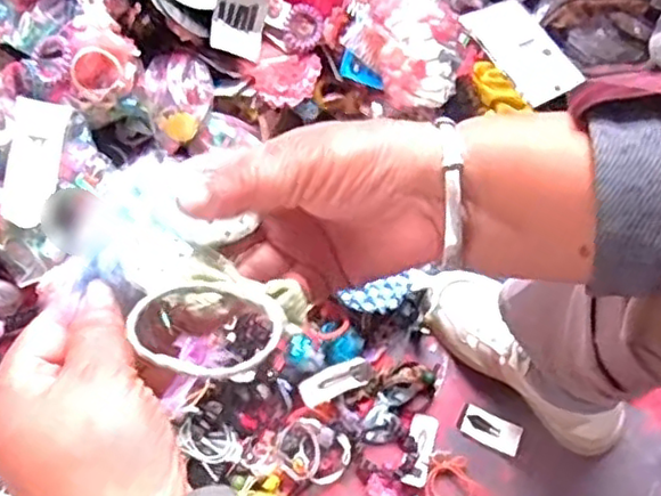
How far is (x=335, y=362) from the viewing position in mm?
752

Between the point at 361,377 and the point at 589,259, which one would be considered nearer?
the point at 589,259

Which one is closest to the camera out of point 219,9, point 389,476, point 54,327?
point 54,327

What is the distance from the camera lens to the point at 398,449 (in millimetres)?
757

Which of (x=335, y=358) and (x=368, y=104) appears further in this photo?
(x=368, y=104)

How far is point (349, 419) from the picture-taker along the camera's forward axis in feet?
2.482

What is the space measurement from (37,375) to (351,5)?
0.708 m

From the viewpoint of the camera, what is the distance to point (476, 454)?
2.483 ft

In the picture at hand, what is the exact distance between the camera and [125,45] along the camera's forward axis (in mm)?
792

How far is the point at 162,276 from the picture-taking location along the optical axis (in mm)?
298

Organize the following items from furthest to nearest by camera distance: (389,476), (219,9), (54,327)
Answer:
1. (219,9)
2. (389,476)
3. (54,327)

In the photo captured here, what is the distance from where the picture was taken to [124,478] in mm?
237

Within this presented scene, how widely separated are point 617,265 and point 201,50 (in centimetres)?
62.7

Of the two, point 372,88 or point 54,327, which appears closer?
point 54,327

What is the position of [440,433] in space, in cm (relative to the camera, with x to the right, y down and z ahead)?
(11.6, 19.6, 76.4)

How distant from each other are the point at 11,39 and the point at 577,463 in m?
0.757

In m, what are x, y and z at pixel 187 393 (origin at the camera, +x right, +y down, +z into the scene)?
(-0.138, 0.141, 0.702)

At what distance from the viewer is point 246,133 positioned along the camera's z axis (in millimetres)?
841

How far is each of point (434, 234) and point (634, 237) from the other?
80 millimetres

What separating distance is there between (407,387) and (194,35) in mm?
454

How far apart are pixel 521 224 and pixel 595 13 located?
74.2cm

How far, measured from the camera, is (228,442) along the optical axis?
71.8 centimetres

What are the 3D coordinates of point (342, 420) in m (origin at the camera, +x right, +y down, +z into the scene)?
(0.013, 0.179, 0.756)
